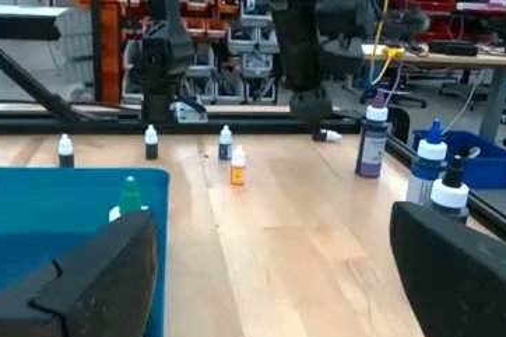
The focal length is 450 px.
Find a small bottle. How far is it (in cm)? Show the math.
Pixel: (449, 196)
Endpoints: (432, 187), (467, 189)
Apparent size = sqrt((467 - 432)**2 + (189 - 187)**2) = 35 px
Real size ~ 2.8 cm
Distance from the camera = focal length * real size / apparent size = 450 * 2.8 / 35 = 36.0 cm
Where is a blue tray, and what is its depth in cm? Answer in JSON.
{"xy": [17, 214], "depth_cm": 43.9}
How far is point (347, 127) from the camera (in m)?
0.82
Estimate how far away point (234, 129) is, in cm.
78.3
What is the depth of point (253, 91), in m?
2.38
